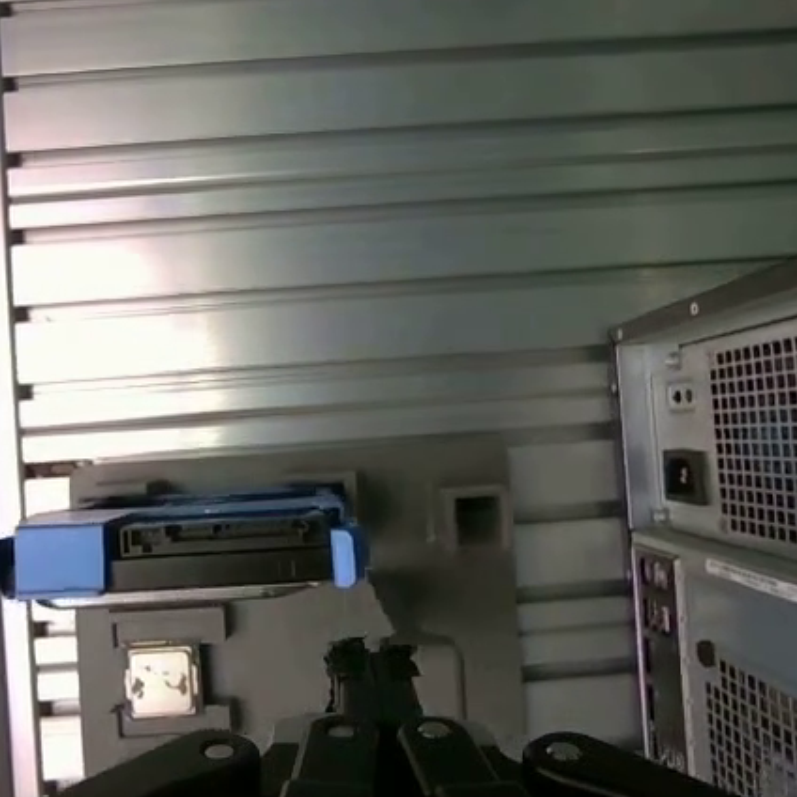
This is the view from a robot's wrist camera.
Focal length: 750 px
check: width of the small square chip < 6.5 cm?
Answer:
Yep
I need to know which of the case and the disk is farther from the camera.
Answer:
case
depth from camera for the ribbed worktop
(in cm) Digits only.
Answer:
37.5
